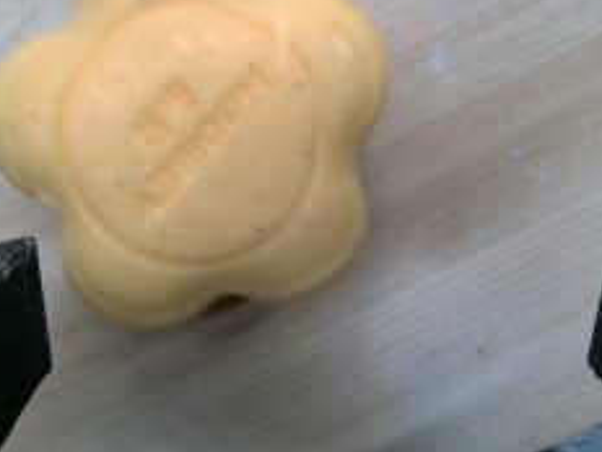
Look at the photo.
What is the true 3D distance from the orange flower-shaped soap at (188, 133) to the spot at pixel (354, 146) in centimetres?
The distance of the orange flower-shaped soap at (188, 133) from the spot at pixel (354, 146) is about 2.6 centimetres.
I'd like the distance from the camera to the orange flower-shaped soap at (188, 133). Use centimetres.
The orange flower-shaped soap at (188, 133) sits 8.2 centimetres from the camera.
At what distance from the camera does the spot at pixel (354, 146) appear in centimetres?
From the lens, the spot at pixel (354, 146) is about 8.9 centimetres away.
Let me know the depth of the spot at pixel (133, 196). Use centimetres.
The spot at pixel (133, 196) has a depth from the camera of 8.3 centimetres.
